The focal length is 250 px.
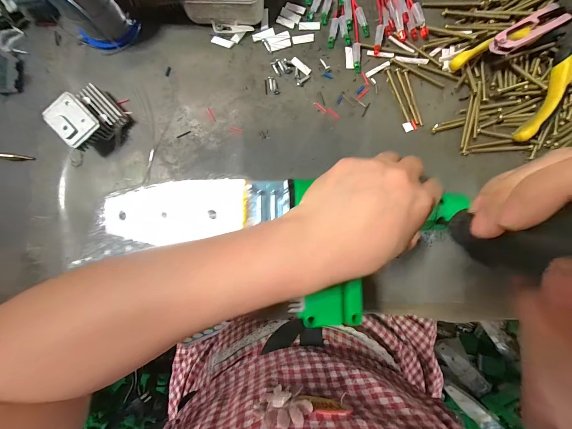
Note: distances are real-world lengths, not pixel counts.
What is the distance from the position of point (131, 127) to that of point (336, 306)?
10.01 inches

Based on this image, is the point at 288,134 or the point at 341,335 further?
the point at 341,335

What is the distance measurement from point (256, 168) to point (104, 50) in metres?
0.195

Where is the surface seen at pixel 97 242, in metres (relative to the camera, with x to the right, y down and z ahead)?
(-0.158, 0.023, 0.210)

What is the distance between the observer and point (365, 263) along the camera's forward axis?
0.504 feet

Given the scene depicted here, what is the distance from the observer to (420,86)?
24.6 cm

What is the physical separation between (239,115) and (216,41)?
0.253 ft

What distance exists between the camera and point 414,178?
0.541 ft

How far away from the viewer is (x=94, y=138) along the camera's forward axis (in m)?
0.232

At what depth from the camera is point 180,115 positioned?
250 millimetres

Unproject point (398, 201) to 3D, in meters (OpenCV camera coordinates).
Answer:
(0.069, -0.008, 0.154)

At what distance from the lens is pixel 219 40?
24.9cm

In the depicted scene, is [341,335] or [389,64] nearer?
[389,64]

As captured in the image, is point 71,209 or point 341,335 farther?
point 341,335

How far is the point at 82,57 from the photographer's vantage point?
24.8 centimetres

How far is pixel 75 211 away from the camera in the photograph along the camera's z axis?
24.0 centimetres

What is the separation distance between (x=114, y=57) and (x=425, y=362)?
512 mm

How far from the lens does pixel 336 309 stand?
19.5 centimetres

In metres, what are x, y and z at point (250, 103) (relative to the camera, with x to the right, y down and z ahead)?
(-0.035, -0.110, 0.249)

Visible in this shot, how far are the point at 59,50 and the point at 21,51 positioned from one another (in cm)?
4.0

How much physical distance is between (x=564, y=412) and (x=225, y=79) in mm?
369
